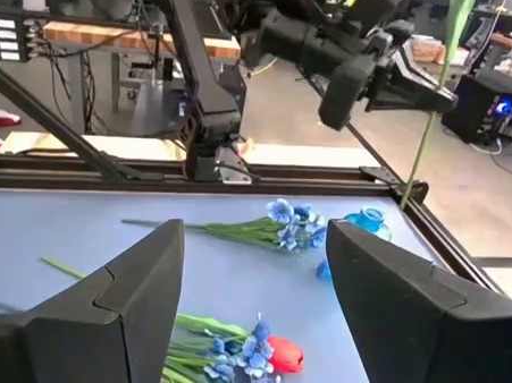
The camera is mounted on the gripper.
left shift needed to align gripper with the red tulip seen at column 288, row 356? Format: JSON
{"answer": false}
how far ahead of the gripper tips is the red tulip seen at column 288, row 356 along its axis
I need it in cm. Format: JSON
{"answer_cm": 18.6}
